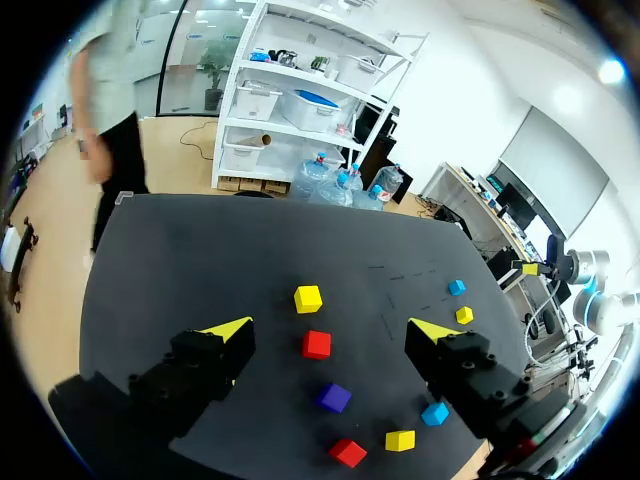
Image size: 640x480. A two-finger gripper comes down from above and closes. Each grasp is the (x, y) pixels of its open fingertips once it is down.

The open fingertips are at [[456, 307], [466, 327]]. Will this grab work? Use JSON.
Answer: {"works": true}

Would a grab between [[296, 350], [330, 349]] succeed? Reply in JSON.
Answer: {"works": true}

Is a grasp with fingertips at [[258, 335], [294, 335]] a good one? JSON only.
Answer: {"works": false, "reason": "misses"}

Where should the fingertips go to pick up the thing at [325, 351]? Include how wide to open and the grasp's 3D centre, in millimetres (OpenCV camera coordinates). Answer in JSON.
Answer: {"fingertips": [[303, 368], [322, 327]], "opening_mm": 70, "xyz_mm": [-22, 139, 261]}

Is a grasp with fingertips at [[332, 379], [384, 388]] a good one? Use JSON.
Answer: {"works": false, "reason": "finger_hits_object"}

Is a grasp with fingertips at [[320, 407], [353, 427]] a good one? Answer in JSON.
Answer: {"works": false, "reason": "finger_hits_object"}

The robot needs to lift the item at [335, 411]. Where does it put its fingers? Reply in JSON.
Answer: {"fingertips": [[297, 391], [357, 402]]}

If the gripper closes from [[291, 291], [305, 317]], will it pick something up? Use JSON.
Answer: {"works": true}

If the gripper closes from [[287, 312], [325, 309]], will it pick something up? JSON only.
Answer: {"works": true}

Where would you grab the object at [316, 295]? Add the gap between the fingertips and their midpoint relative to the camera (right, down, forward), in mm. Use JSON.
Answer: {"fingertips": [[282, 304], [326, 301]], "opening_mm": 70, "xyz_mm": [-36, 86, 303]}

